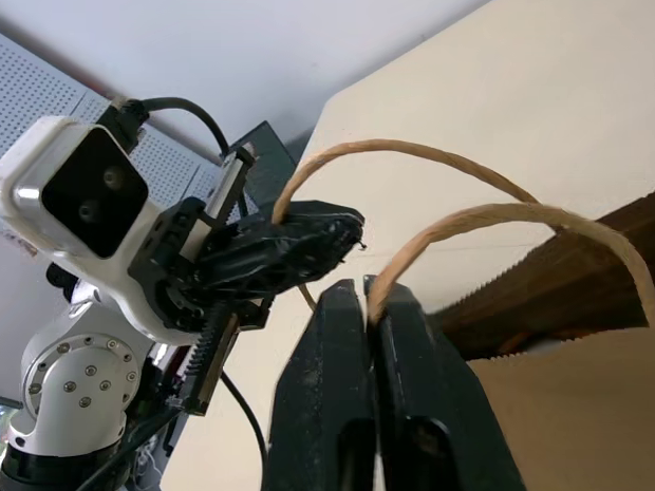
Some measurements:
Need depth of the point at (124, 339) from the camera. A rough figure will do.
The point at (124, 339) sits about 22 cm away.

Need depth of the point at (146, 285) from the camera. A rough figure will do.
The point at (146, 285) sits about 16 cm away.

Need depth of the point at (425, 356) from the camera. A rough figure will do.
The point at (425, 356) sits about 7 cm away.

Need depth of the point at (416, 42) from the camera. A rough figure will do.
The point at (416, 42) sits about 71 cm away.

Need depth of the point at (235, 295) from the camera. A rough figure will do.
The point at (235, 295) sits about 16 cm away.

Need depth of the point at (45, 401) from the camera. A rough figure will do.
The point at (45, 401) sits about 20 cm away.

